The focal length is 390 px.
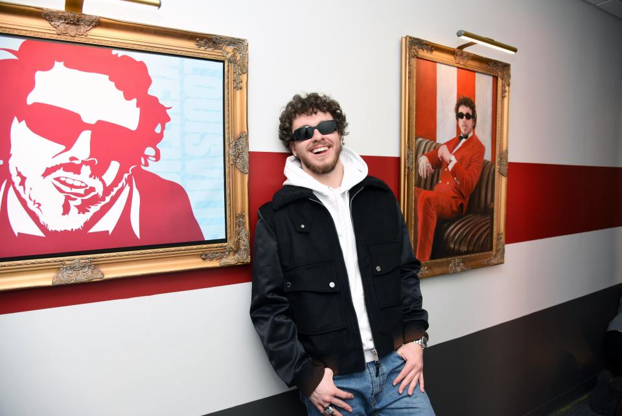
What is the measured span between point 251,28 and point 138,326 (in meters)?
1.16

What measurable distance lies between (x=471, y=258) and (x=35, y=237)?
6.55 feet

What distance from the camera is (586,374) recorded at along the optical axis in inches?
118

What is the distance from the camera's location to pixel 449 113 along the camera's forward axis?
2027 mm

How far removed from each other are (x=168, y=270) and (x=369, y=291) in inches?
28.4

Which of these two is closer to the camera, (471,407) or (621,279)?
(471,407)

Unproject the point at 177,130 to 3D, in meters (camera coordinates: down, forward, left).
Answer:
(-0.27, 1.36, 0.46)

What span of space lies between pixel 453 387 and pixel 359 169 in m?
1.46

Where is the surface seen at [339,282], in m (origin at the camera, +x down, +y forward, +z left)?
(0.26, 1.39, -0.10)

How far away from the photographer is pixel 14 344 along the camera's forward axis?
1.19 meters

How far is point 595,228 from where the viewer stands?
2.97 meters

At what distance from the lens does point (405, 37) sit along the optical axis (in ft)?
6.03

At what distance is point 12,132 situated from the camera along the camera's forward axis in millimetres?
1130

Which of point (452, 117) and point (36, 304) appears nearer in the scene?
point (36, 304)

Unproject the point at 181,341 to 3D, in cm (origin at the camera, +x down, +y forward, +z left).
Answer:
(48, 142, 47)

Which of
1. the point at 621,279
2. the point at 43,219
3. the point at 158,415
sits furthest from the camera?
the point at 621,279

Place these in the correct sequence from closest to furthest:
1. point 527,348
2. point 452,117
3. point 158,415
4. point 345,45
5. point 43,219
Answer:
point 43,219
point 158,415
point 345,45
point 452,117
point 527,348

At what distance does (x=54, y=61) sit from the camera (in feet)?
3.84

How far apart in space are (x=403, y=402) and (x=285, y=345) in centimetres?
51

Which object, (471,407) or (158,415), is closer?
(158,415)

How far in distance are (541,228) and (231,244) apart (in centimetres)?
216

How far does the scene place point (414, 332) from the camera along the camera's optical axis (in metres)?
1.52

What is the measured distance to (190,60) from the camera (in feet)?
4.50
